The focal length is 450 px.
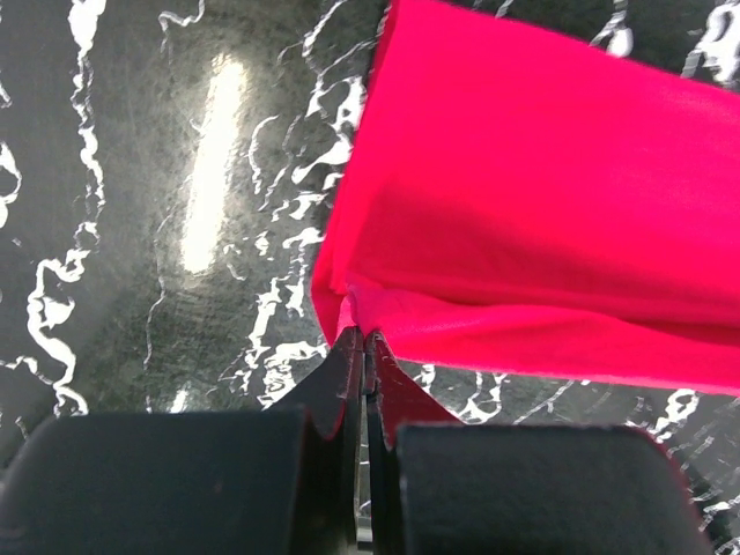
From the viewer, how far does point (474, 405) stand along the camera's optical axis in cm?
32.2

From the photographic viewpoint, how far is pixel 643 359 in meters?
0.283

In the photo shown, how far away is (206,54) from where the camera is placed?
0.202m

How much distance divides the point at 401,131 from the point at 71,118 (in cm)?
15.6

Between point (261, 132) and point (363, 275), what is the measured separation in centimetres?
9.3

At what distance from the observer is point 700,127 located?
0.232m

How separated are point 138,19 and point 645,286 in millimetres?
305

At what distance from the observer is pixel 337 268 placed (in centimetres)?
25.4

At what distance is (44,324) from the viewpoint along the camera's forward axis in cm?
25.8

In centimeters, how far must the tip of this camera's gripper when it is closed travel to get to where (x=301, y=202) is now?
11.4

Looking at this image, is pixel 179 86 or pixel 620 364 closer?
pixel 179 86

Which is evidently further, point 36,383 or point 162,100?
point 36,383

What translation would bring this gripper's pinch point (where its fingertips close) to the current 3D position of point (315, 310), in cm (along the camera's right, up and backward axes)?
(-3.2, 0.2, -12.2)

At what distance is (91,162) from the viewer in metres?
0.219

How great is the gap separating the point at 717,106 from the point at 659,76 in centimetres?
3.7

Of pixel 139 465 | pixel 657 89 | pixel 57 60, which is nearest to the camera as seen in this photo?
pixel 139 465

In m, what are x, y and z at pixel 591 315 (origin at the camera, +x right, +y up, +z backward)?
(0.136, -0.021, -0.278)

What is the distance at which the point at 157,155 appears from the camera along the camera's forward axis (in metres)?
0.220

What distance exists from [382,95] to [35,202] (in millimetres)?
182

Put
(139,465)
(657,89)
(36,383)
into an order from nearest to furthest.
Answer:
1. (139,465)
2. (657,89)
3. (36,383)

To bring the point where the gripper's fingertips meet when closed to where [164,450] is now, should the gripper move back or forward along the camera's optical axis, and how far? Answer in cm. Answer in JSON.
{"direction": "back", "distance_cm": 11.8}

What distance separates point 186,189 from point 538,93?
18.1 cm

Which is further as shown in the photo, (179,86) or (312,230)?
(312,230)

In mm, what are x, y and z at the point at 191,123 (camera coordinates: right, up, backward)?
(-86, 76, -215)

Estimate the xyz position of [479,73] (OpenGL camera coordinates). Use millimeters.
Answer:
(50, 97, -210)

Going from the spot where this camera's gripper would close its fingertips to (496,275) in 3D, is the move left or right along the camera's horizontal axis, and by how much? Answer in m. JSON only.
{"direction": "right", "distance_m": 0.075}

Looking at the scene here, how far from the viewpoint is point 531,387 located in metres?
0.319
